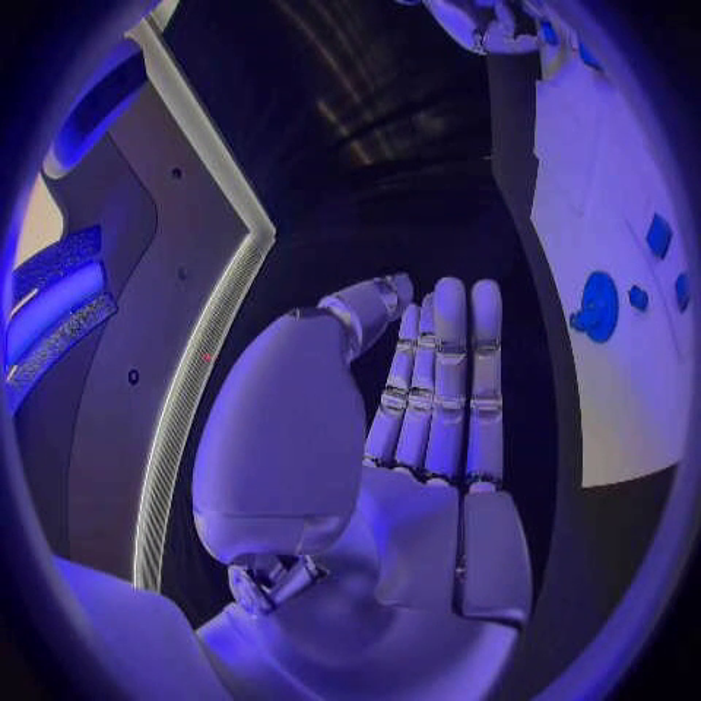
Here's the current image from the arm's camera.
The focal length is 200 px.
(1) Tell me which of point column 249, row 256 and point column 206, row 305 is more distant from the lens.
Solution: Point column 249, row 256 is the more distant one.
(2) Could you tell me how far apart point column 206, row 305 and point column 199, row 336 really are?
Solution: The distance is about 0.7 feet.
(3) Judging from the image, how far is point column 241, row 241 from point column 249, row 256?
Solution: 0.5 feet
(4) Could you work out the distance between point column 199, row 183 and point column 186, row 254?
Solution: roughly 1.7 feet
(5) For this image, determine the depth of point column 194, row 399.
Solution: About 4.0 feet from the camera.
